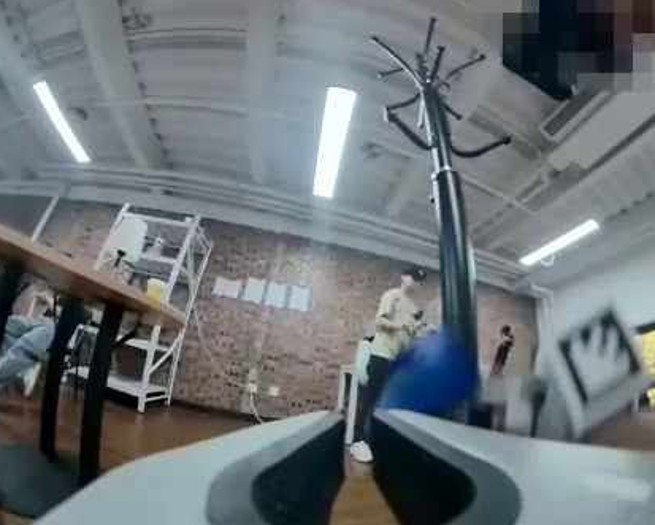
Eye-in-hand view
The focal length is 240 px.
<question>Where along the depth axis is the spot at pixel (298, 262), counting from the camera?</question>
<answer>Close to 9.3 feet.</answer>
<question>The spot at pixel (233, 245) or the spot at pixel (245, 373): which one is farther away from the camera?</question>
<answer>The spot at pixel (233, 245) is deeper.</answer>
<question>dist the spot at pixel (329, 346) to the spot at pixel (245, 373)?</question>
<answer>Around 3.0 feet, point to point.</answer>
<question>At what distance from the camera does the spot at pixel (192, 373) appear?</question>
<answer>Around 6.9 feet.</answer>
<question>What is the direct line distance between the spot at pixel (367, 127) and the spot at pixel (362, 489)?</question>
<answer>9.1 feet</answer>
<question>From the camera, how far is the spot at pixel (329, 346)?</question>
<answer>That's 8.1 feet.</answer>
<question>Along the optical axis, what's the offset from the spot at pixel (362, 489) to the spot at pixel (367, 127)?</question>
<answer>By about 4.1 feet.</answer>
